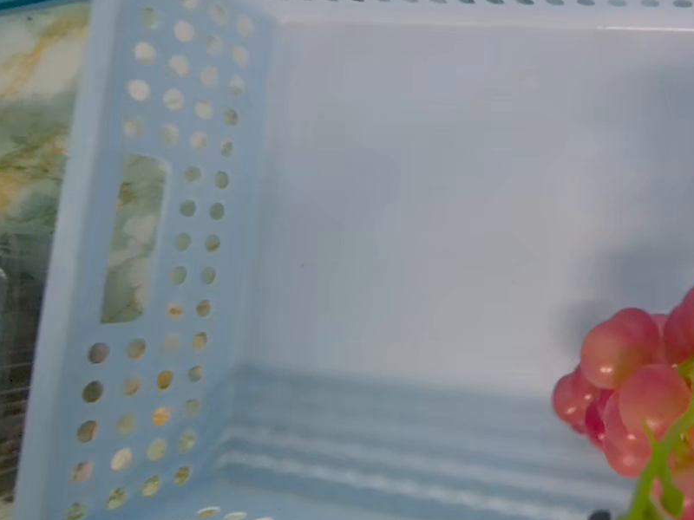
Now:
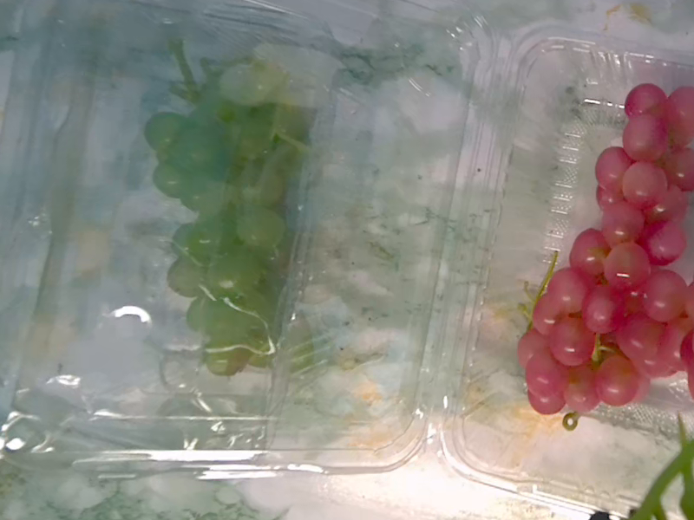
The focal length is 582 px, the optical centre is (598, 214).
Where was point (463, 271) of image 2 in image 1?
out of view
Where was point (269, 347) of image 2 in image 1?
out of view
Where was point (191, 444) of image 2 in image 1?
out of view
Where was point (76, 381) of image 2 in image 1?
out of view
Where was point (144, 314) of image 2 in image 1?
out of view
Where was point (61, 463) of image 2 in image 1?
out of view
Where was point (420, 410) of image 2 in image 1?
out of view
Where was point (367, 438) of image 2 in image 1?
out of view
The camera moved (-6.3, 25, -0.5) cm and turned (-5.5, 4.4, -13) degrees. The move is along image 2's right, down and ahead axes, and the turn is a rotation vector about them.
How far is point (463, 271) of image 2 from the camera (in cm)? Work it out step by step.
In image 1: out of view, so can't triangulate
Depth by eye ≈ 28.3 cm
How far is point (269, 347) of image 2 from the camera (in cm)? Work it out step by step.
In image 1: out of view, so can't triangulate
Depth by eye ≈ 28.7 cm
